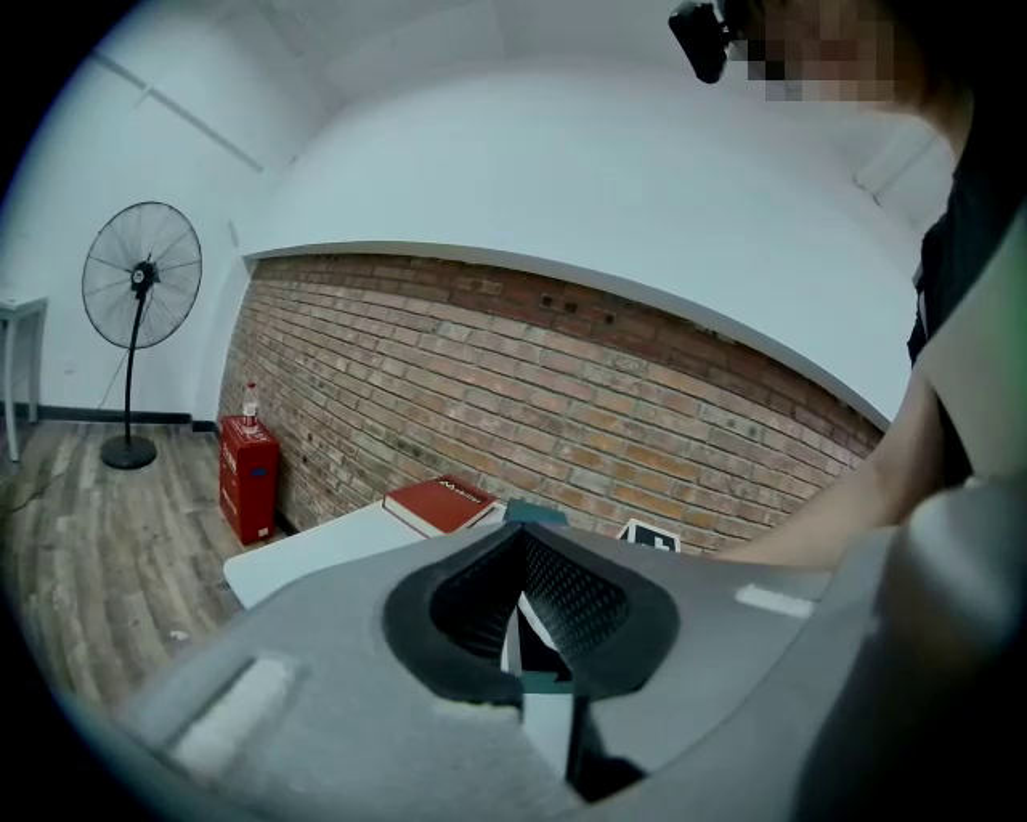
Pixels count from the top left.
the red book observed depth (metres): 0.50
